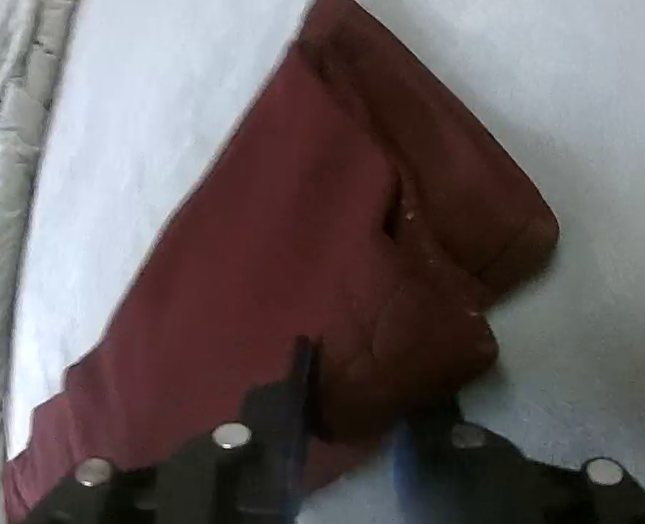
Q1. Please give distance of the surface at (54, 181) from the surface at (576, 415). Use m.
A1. Approximately 0.801 m

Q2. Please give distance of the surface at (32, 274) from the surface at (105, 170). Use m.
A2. Approximately 0.422 m

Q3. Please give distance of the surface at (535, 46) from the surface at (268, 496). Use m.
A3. Approximately 0.154 m

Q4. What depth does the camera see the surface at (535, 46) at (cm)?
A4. Approximately 13.3 cm

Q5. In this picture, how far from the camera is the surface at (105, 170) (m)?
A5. Approximately 0.447 m

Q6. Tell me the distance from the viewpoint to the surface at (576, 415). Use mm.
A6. Approximately 117 mm

